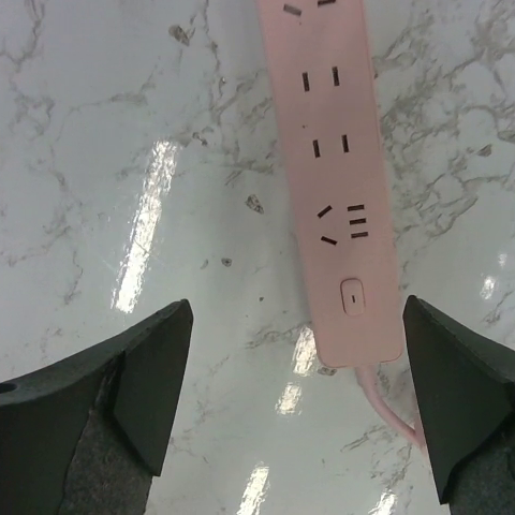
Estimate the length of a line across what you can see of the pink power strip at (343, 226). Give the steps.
Actual size ≈ 4.4 cm
Edge pixels: (296, 233), (391, 220)
Apparent size = √((391 − 296)² + (233 − 220)²) = 96 px
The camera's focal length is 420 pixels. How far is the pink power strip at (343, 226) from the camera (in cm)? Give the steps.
Depth = focal length × actual size ÷ apparent size = 420 × 4.4 ÷ 96 = 19.3 cm
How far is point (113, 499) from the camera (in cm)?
8.9
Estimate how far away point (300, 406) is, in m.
0.246
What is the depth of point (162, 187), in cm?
20.8
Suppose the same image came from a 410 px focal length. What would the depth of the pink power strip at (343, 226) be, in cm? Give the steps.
Depth = focal length × actual size ÷ apparent size = 410 × 4.4 ÷ 96 = 18.8 cm
